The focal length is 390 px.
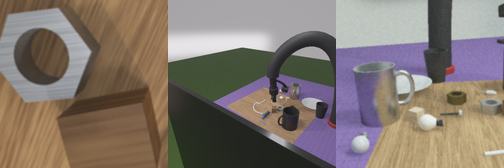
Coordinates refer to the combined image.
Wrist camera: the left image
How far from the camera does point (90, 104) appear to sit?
0.18 metres

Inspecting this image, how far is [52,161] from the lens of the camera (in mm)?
205

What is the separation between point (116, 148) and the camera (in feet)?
0.53

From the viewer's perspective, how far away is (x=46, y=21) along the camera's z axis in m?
0.17

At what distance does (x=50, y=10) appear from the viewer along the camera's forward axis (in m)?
0.17

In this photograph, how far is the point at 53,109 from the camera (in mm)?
199

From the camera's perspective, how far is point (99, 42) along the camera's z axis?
0.19 meters

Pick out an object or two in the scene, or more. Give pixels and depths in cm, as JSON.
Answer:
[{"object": "block", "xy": [111, 134], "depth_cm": 16.1}, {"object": "nut", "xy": [24, 63], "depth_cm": 18.5}]
